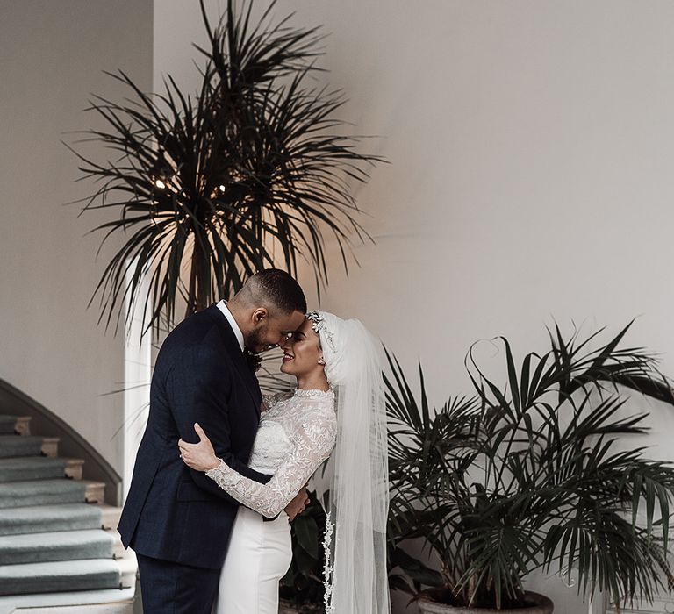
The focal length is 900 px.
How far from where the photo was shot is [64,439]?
7.43 meters

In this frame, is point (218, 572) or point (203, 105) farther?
point (203, 105)

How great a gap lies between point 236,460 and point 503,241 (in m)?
2.12

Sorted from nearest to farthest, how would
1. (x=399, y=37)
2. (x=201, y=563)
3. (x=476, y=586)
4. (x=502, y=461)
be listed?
(x=201, y=563) < (x=476, y=586) < (x=502, y=461) < (x=399, y=37)

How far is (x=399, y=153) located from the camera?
15.9ft

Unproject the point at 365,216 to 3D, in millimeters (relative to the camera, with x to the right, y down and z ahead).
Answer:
(160, -511, 5059)

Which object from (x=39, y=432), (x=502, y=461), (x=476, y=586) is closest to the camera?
(x=476, y=586)

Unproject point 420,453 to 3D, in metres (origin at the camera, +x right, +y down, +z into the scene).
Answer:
(0.33, 0.58, 3.56)

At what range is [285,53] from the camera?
4824 millimetres

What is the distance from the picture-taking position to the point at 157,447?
2.63 meters

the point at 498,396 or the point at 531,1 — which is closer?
the point at 498,396

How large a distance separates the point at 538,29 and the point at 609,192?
0.89 meters

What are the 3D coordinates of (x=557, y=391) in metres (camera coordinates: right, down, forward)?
(0.94, 0.36, 3.83)

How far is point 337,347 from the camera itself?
282cm

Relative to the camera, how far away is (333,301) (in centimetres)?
531

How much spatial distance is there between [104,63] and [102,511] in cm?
390

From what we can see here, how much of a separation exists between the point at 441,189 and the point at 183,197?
4.29ft

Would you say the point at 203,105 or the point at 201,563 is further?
the point at 203,105

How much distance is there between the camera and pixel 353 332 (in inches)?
112

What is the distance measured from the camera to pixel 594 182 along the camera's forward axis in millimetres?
3859

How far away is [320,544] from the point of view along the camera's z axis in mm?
3957

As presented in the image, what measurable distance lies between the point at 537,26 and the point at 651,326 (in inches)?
59.5

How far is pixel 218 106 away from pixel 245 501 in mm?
2456
